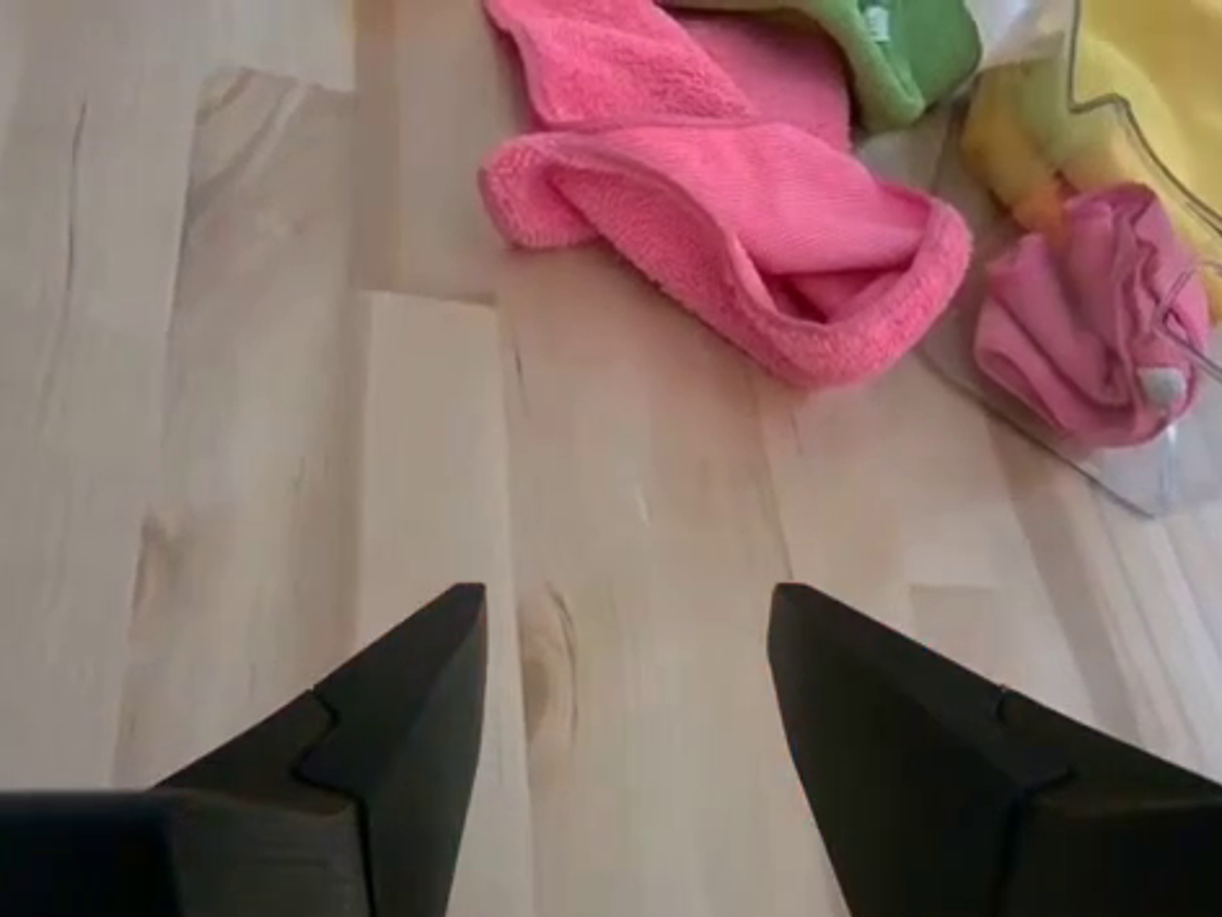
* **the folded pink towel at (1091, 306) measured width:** 8 centimetres
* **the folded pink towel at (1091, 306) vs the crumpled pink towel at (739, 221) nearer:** the crumpled pink towel
